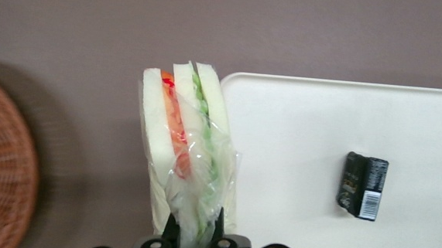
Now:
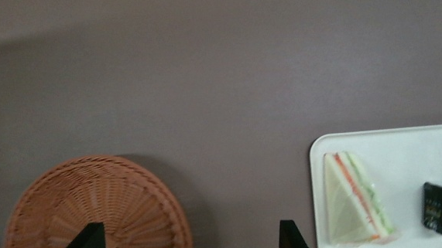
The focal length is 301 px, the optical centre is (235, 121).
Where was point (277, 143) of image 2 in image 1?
hidden
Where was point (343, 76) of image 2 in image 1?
[276, 3]
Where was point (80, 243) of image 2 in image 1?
on the gripper
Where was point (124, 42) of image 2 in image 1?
out of view
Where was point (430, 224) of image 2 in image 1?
[343, 201]
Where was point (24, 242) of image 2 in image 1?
out of view
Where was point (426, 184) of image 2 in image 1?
[350, 153]
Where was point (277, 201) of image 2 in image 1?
hidden
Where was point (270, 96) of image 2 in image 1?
[179, 14]
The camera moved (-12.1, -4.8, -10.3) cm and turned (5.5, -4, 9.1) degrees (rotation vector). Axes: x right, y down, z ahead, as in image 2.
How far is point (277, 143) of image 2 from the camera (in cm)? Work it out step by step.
Match in image 1: hidden, so can't triangulate
Estimated depth ≈ 49.7 cm
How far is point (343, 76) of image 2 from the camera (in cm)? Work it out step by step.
Match in image 1: (276, 3)
Lens distortion: small
Corrected for the turn = (276, 3) rotated by (-5.5, 4, -9.1) degrees = (279, 28)
Parallax in x = 279 − 343 = -64 px
Pixels from centre = 279 − 235 = 44 px
Depth = (focal length × move right − pixels from centre × move ahead) ÷ parallax = (301 × (-12.1) − 44 × (-10.3)) ÷ (-64) = (-3642.1 − (-453.2)) ÷ (-64) = -3188.9 ÷ (-64) = 49.8 cm
